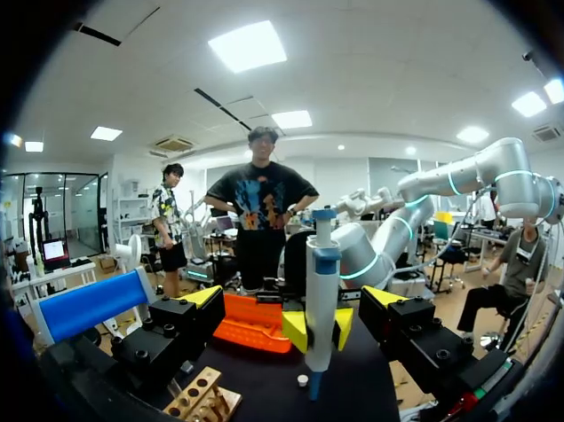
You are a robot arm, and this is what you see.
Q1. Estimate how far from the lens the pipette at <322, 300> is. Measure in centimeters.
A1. Around 11.9 cm.

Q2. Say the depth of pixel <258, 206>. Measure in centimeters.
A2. Around 118.6 cm.

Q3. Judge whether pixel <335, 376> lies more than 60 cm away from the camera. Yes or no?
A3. No.

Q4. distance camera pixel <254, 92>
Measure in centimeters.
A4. Around 210.9 cm.

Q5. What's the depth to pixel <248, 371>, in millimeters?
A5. Around 326 mm.

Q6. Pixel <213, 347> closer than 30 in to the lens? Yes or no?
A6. Yes.

